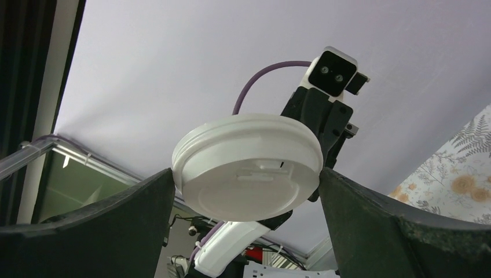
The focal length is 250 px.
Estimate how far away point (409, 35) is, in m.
0.56
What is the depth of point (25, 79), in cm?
177.5
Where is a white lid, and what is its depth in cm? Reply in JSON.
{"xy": [248, 157], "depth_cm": 11.5}
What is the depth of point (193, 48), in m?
0.61
